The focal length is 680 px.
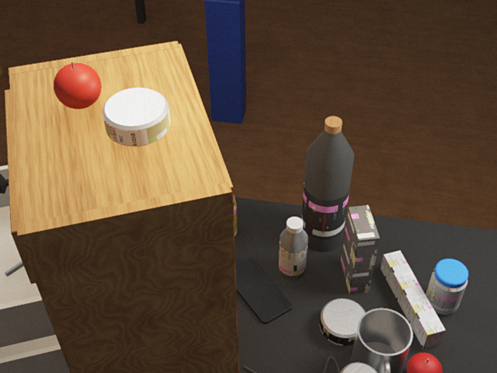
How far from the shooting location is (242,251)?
4.604ft

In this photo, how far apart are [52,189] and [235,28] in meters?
1.908

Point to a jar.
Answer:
(447,286)

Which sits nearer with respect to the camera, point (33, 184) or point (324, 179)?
point (33, 184)

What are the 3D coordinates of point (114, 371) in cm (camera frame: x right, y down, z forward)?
(-20.1, 27.7, 102.4)

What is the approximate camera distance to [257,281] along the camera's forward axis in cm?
134.0

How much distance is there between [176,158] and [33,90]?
254mm

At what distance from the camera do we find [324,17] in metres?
3.557

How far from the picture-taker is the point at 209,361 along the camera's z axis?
3.536 feet

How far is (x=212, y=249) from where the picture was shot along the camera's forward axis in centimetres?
88.6

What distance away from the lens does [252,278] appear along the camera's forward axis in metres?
1.345

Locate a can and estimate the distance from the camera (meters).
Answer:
(136, 116), 0.865 meters

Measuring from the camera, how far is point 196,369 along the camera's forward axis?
108.3 cm

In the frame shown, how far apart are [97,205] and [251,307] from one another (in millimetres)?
564

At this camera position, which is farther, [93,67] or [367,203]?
[367,203]

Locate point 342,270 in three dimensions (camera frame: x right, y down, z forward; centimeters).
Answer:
(18.7, 16.7, 136.8)

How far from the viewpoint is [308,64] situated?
10.719ft

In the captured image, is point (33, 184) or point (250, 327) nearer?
point (33, 184)

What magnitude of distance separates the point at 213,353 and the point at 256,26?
266.5 cm
